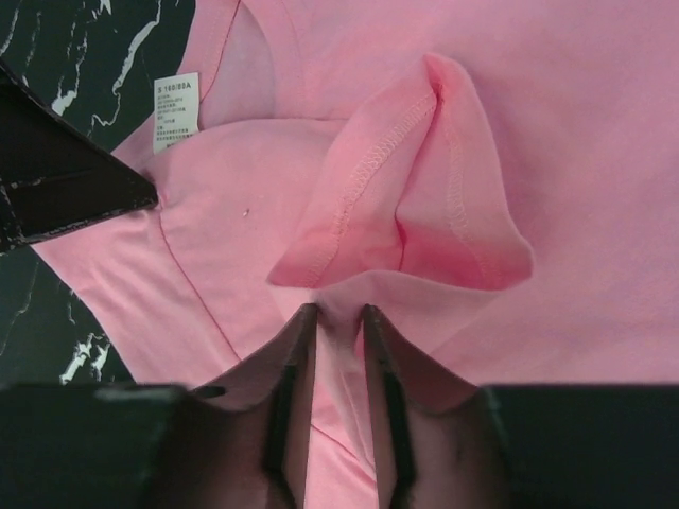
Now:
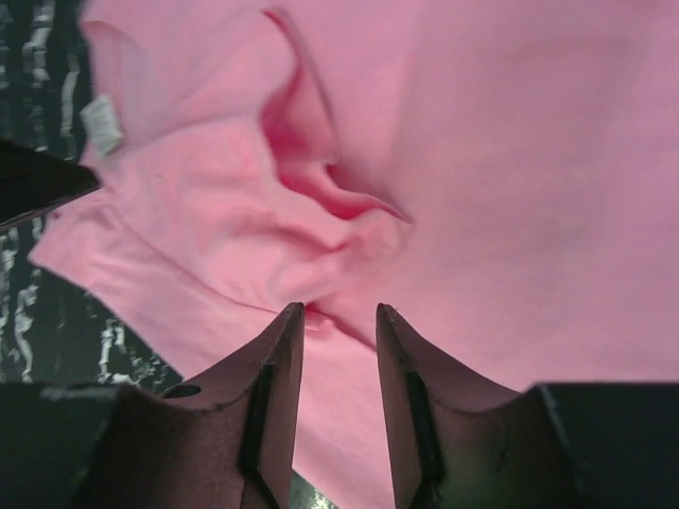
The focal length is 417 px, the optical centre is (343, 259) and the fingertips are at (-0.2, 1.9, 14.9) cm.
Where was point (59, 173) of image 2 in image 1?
[122, 181]
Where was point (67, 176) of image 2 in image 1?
[129, 186]
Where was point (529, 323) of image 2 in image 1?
out of view
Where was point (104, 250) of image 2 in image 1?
[120, 258]
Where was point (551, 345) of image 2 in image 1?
out of view
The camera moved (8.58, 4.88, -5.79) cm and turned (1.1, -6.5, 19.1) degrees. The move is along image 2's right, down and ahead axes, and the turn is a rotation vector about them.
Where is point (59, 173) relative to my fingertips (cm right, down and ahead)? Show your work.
In image 1: (122, 181)
Lens distortion: small
With the camera's turn undone = (122, 181) rotated by (-1.1, 6.5, -19.1) degrees = (168, 258)
Disparity in x = 168 − 59 = 109 px
Pixels from centre = 168 − 343 = -175 px
Depth = (focal length × move right − pixels from centre × move ahead) / disparity = (417 × 8.58 − (-175) × (-5.79)) / 109 = (3577.86 − 1013.25) / 109 = 2564.61 / 109 = 23.5 cm
Right of the camera ≈ -16.2 cm
Down from the camera ≈ -4.9 cm
Offset = (right, down, depth) − fingertips = (-16.2, -4.9, 23.5) − (-0.2, 1.9, 14.9) = (-16.0, -6.8, 8.6) cm
Would the fingertips close on that exact spot? no
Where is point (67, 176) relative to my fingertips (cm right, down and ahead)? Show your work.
In image 1: (129, 186)
Lens distortion: small
With the camera's turn undone = (129, 186) rotated by (-1.1, 6.5, -19.1) degrees = (175, 260)
Disparity in x = 175 − 67 = 108 px
Pixels from centre = 175 − 343 = -168 px
Depth = (focal length × move right − pixels from centre × move ahead) / disparity = (417 × 8.58 − (-168) × (-5.79)) / 108 = (3577.86 − 972.72) / 108 = 2605.14 / 108 = 24.1 cm
Right of the camera ≈ -16.2 cm
Down from the camera ≈ -4.9 cm
Offset = (right, down, depth) − fingertips = (-16.2, -4.9, 24.1) − (-0.2, 1.9, 14.9) = (-16.0, -6.8, 9.2) cm
Would the fingertips close on that exact spot? no
